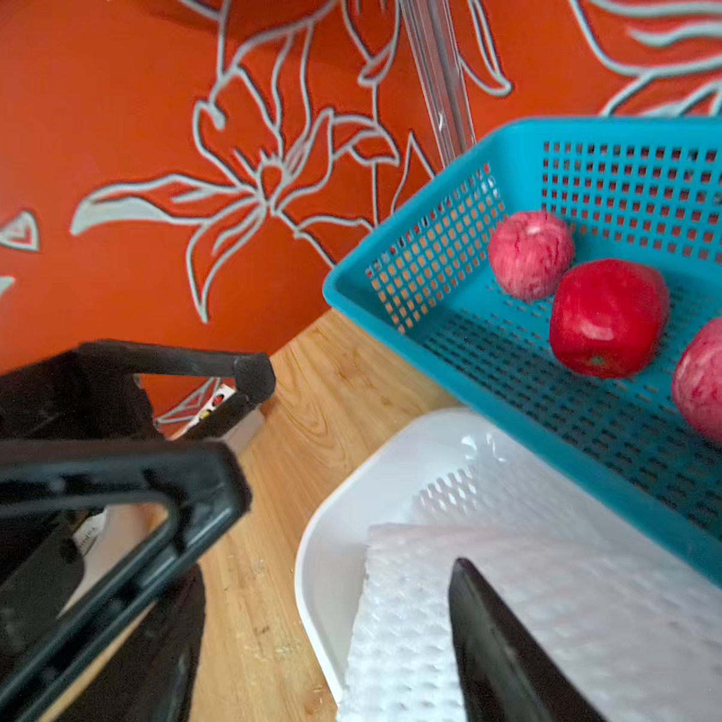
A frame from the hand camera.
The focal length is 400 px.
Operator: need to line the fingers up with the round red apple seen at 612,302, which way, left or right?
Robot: I'm going with right.
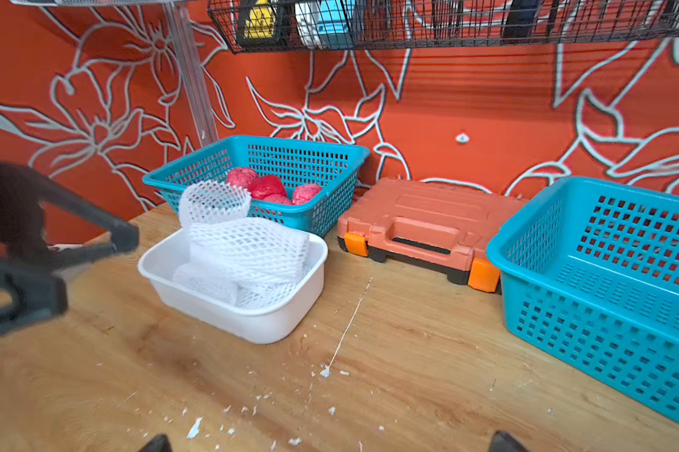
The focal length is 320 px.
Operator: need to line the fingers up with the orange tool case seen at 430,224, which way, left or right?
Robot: I'm going with right.
